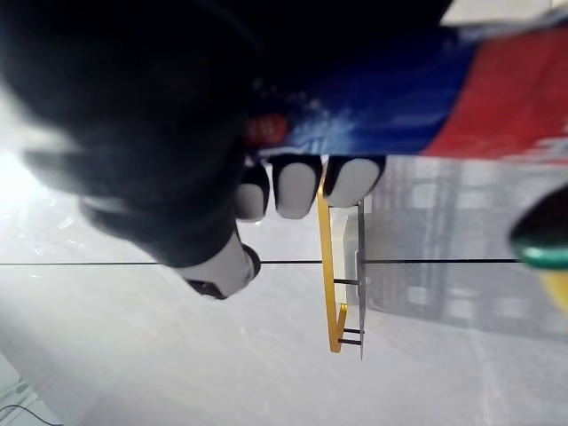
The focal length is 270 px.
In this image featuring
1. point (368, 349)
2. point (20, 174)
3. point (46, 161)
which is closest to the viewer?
point (46, 161)

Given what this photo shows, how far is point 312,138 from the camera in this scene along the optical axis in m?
0.09

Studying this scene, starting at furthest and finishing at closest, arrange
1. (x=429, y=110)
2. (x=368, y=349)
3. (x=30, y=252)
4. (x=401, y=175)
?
(x=30, y=252) > (x=368, y=349) > (x=401, y=175) > (x=429, y=110)

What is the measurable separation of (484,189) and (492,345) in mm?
278

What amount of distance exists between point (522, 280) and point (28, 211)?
100.1 centimetres

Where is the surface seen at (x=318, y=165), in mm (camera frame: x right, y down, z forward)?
(16, -23, 109)

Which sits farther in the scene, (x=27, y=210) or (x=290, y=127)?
(x=27, y=210)

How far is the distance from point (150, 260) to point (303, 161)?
1.920 feet

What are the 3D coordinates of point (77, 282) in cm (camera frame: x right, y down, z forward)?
(-54.8, 16.8, 71.0)

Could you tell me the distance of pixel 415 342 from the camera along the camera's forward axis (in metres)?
0.48

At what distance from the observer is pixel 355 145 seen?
8.7cm

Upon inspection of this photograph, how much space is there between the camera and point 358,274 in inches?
14.27

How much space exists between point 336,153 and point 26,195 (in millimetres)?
818

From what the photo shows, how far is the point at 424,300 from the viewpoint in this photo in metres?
0.44

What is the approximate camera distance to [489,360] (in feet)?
1.49

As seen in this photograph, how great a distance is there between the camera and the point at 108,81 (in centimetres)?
3.8

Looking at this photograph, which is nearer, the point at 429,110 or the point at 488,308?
the point at 429,110

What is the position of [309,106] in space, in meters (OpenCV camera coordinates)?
(0.009, -0.034, 0.080)

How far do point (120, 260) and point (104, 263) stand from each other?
0.189ft

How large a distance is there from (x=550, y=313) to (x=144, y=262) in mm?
738

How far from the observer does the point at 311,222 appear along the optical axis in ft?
1.46

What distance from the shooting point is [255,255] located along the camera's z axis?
119 mm

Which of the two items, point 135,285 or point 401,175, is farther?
point 135,285
